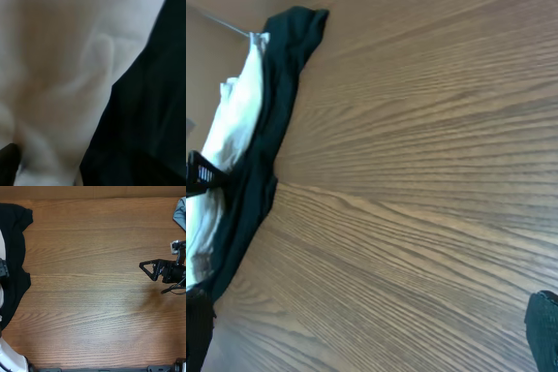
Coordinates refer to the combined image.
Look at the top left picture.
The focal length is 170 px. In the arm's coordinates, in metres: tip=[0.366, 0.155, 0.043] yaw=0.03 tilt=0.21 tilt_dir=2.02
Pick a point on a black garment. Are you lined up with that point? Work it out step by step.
Black garment: pixel (168, 104)
Where the gripper would land: (74, 148)
Gap right in the picture ~ 0.061 m
Gap up in the picture ~ 0.022 m
Picture right, in the arm's axes = (cos(yaw), sin(yaw)) = (cos(0.03), sin(0.03)) = (1.000, 0.030)
Picture up, in the arm's axes = (-sin(yaw), cos(yaw)) = (-0.030, 1.000)
Move = gap right * picture right + gap up * picture up = 0.061 * (1.000, 0.030) + 0.022 * (-0.030, 1.000) = (0.060, 0.024) m
Target = tip + move = (0.366, 0.155) + (0.060, 0.024) = (0.426, 0.179) m
Length of the move = sqrt(0.060**2 + 0.024**2) = 0.065 m
Lined up (within 0.02 m)? 0.065 >= 0.02, so no
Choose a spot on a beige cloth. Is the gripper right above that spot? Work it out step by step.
Beige cloth: pixel (39, 77)
Where the gripper would land: (74, 148)
Gap right in the picture ~ -0.020 m
Gap up in the picture ~ 0.042 m
Picture right, in the arm's axes = (cos(yaw), sin(yaw)) = (cos(0.03), sin(0.03)) = (1.000, 0.030)
Picture up, in the arm's axes = (-sin(yaw), cos(yaw)) = (-0.030, 1.000)
Move = gap right * picture right + gap up * picture up = -0.020 * (1.000, 0.030) + 0.042 * (-0.030, 1.000) = (-0.021, 0.041) m
Target = tip + move = (0.366, 0.155) + (-0.021, 0.041) = (0.345, 0.196) m
Length of the move = sqrt((-0.021)**2 + 0.041**2) = 0.046 m
Lined up (within 0.02 m)? 0.046 >= 0.02, so no
